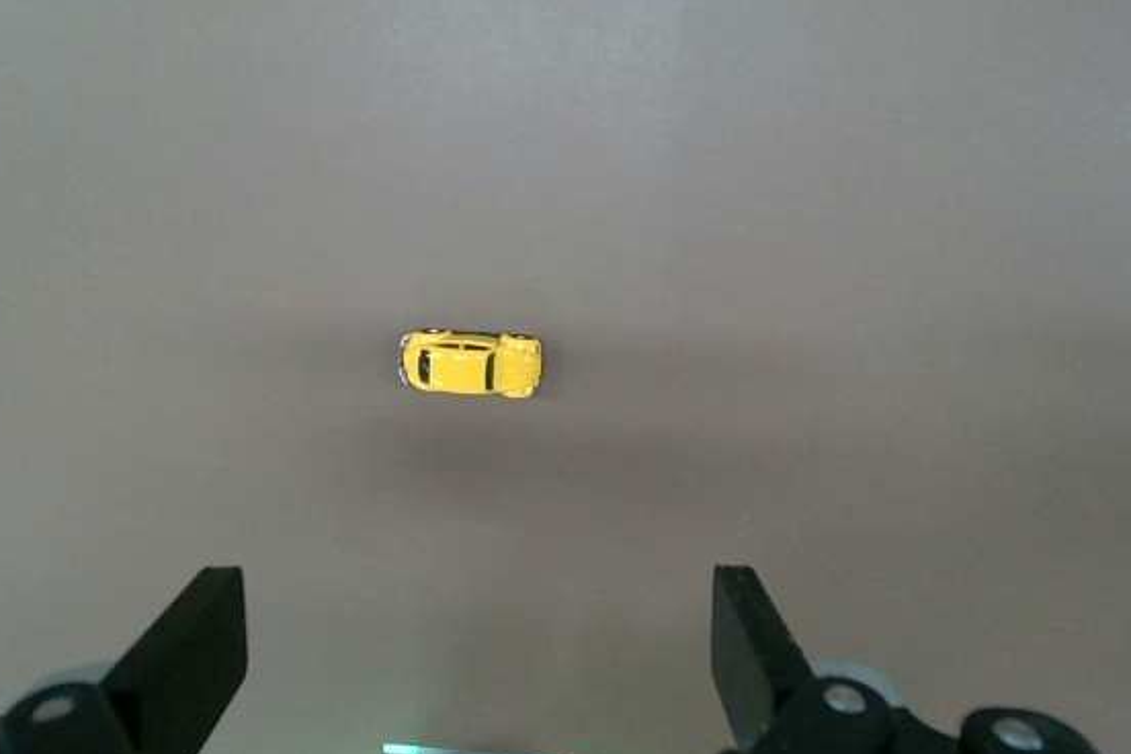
| depth to the tiny bright yellow beetle car @ (x=470, y=363) | 23.3 inches |
| the tiny bright yellow beetle car @ (x=470, y=363) real-world length | 4.4 inches |
| estimated width of the tiny bright yellow beetle car @ (x=470, y=363) | 1.8 inches |
